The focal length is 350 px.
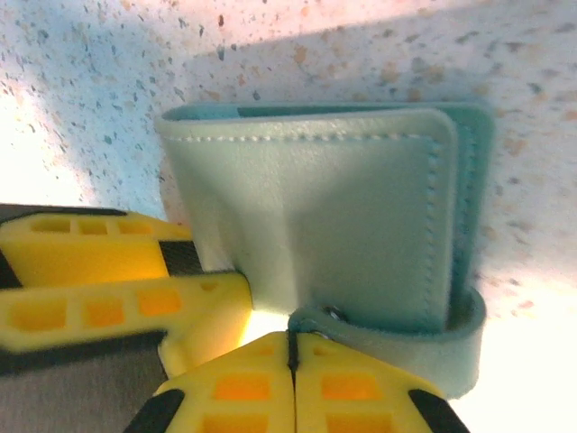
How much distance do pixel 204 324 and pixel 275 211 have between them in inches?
1.19

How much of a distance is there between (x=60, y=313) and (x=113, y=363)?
0.020m

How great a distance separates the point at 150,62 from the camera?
9.9cm

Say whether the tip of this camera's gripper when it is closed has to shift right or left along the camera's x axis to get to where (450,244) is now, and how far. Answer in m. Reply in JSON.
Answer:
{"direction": "right", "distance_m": 0.030}

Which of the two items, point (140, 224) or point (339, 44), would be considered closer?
point (339, 44)

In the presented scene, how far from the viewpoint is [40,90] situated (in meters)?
0.128

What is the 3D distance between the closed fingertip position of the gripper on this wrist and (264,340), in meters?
0.013

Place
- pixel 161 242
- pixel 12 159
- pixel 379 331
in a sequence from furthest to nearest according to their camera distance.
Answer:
pixel 12 159
pixel 161 242
pixel 379 331

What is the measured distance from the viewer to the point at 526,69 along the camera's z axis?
2.40 inches

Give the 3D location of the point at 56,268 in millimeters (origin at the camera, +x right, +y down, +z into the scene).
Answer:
(-65, 13, 97)

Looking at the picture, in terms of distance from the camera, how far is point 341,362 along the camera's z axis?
7.4 cm

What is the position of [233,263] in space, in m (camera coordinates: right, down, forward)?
(-0.016, 0.012, 0.101)

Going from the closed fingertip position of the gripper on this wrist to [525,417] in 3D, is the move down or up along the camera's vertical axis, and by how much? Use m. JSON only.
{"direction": "down", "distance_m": 0.021}

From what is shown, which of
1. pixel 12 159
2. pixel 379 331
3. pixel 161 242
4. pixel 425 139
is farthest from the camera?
pixel 12 159

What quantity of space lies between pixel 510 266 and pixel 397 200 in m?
0.036

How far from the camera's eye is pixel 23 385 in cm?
5.7

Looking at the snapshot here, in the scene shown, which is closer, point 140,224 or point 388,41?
point 388,41

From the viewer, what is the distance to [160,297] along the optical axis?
8.6cm

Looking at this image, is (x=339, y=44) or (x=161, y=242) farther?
(x=161, y=242)

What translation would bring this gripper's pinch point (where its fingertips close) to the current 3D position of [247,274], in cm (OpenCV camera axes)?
(-1.3, -1.9, 0.7)

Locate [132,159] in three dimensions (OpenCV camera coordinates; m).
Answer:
(-0.055, -0.021, 0.123)

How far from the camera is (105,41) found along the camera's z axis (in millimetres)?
102

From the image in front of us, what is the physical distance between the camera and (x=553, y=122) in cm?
6.3

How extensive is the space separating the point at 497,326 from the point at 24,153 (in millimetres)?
192

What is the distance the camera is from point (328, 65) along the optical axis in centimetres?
7.7

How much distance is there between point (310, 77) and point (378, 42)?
1.6 centimetres

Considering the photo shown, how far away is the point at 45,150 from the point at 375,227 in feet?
0.477
